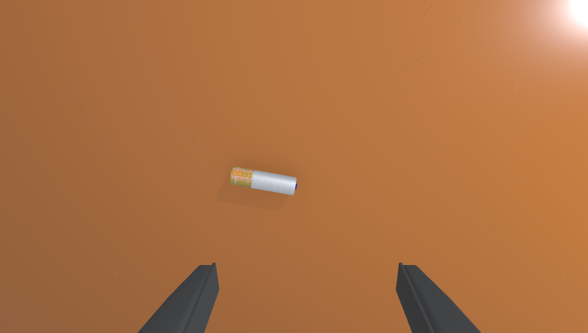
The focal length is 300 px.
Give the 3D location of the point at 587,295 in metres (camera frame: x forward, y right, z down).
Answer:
(0.281, 0.271, 0.120)

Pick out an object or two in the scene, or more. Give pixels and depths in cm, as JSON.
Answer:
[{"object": "battery", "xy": [263, 180], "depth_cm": 23.0}]

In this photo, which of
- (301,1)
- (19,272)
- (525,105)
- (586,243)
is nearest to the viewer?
(301,1)

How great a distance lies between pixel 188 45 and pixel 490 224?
276 millimetres

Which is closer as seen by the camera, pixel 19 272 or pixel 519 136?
pixel 519 136

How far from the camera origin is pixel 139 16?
8.01 inches

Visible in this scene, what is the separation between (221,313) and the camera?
0.979ft

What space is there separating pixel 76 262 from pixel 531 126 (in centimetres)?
39.7

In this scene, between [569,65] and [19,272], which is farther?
[19,272]

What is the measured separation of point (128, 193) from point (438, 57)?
0.851ft

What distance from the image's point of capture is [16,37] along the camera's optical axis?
0.688ft

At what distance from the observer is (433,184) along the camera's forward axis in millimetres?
243

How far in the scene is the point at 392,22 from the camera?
201 millimetres

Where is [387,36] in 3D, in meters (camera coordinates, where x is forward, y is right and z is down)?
(0.205, 0.063, -0.088)

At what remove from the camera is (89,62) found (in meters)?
0.215

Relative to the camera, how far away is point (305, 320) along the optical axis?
299 millimetres

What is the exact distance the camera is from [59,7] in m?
0.203

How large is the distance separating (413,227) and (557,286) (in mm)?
152
